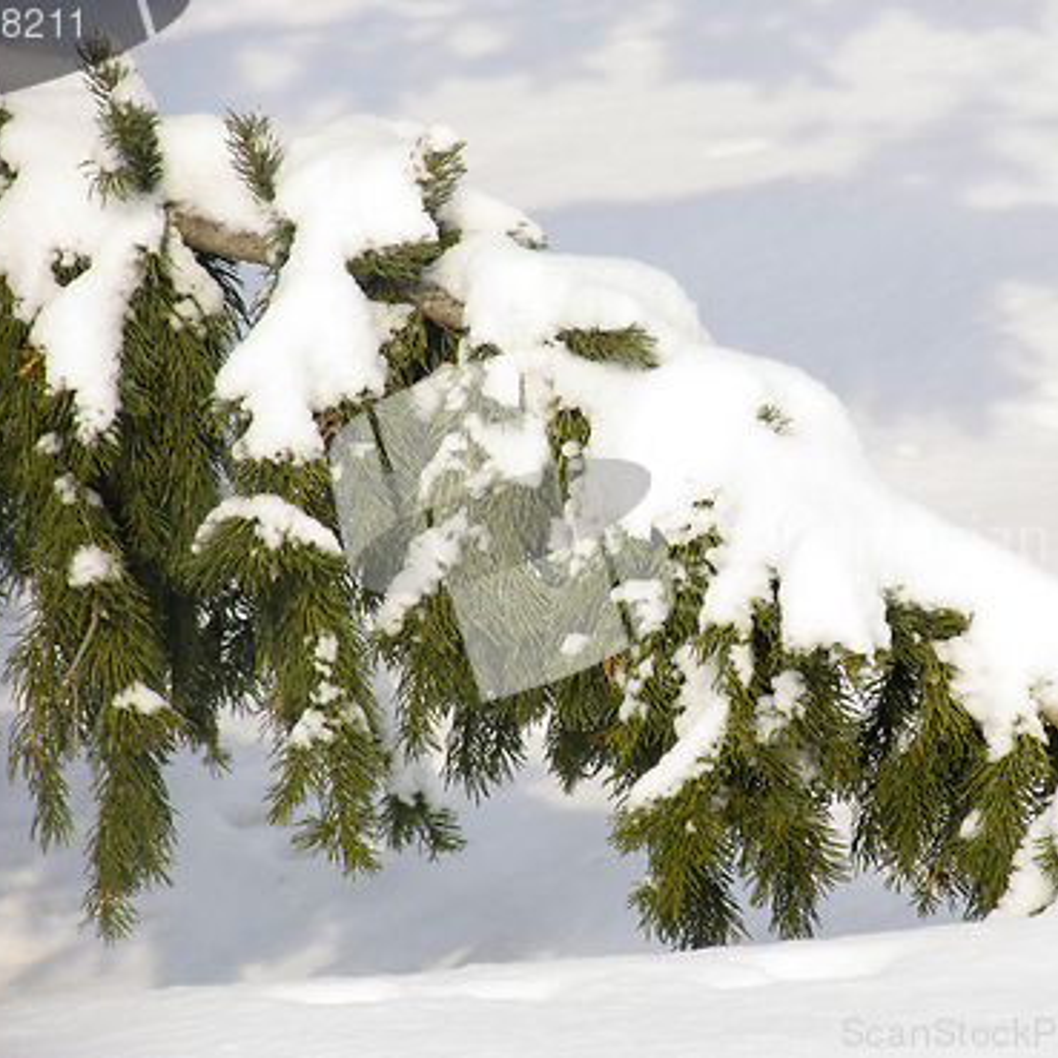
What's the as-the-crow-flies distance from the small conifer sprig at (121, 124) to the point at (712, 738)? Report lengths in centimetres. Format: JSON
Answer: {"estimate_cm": 51.6}
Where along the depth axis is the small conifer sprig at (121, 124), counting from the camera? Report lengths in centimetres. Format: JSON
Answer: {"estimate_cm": 90.3}
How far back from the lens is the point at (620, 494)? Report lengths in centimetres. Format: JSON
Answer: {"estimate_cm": 90.8}
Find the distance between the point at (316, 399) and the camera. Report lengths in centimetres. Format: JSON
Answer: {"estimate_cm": 90.5}
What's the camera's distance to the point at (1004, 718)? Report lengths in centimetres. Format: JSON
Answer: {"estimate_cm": 87.6}
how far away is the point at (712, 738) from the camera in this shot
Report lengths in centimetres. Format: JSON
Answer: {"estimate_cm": 86.8}
